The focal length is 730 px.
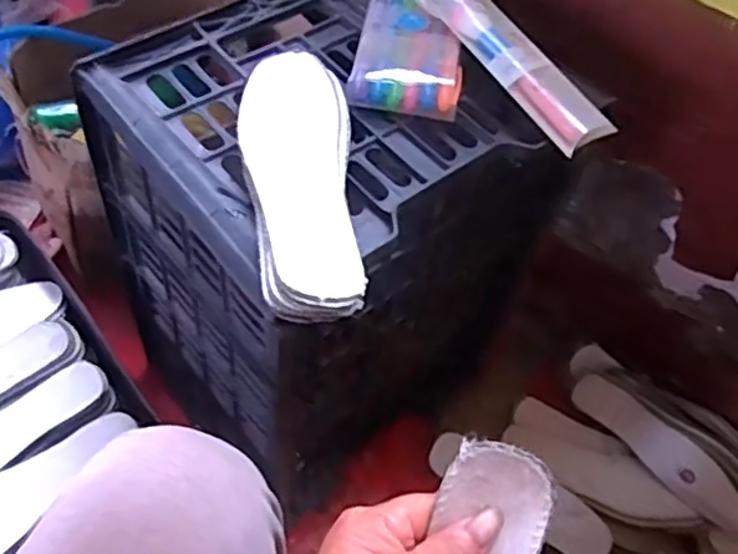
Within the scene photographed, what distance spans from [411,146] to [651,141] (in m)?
0.305

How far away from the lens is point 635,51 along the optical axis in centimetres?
68.7

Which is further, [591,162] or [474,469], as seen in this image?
[591,162]

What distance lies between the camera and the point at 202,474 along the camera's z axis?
0.373 meters

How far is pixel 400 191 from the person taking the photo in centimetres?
52.1

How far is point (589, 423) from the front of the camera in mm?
911

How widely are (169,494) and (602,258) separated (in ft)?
2.169

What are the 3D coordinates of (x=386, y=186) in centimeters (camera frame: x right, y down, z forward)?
(1.2, -6.5, 52.2)

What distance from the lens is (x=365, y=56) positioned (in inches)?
22.61

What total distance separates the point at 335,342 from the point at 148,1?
640mm

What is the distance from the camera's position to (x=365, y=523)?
13.43 inches

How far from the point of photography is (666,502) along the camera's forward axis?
872 millimetres

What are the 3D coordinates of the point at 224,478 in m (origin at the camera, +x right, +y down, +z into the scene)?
(-0.076, 0.105, 0.383)

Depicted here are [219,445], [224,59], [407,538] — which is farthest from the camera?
[224,59]

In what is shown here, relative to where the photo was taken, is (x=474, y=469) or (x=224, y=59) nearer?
(x=474, y=469)

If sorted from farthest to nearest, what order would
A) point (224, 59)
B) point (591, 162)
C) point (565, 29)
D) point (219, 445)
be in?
point (591, 162) → point (565, 29) → point (224, 59) → point (219, 445)

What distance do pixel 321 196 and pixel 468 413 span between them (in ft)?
1.764

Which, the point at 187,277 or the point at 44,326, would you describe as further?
the point at 44,326

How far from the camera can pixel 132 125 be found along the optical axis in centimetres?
51.6

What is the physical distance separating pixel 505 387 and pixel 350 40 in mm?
508

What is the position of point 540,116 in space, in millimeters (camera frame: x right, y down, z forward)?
(127, -120, 551)

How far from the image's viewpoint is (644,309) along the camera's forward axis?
946 millimetres

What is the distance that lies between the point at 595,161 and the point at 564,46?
0.423ft
